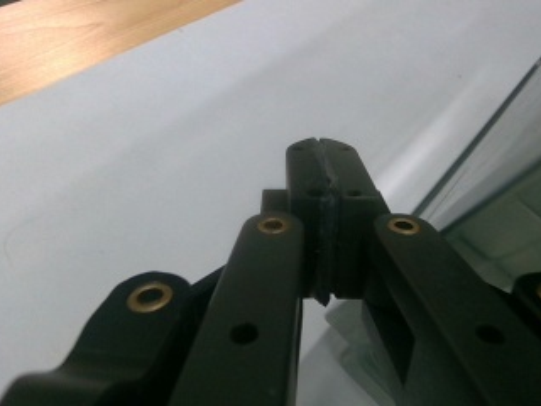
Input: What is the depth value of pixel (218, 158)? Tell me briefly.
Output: Pixel (218, 158) lies at roughly 19.4 centimeters from the camera.
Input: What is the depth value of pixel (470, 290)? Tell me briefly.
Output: Pixel (470, 290) lies at roughly 6.1 centimeters from the camera.
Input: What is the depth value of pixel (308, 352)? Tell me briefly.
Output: Pixel (308, 352) lies at roughly 15.4 centimeters from the camera.
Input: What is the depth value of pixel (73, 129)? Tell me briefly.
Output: Pixel (73, 129) lies at roughly 19.2 centimeters from the camera.
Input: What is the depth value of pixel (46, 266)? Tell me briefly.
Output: Pixel (46, 266) lies at roughly 15.8 centimeters from the camera.
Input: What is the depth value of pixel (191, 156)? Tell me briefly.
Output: Pixel (191, 156) lies at roughly 19.3 centimeters from the camera.
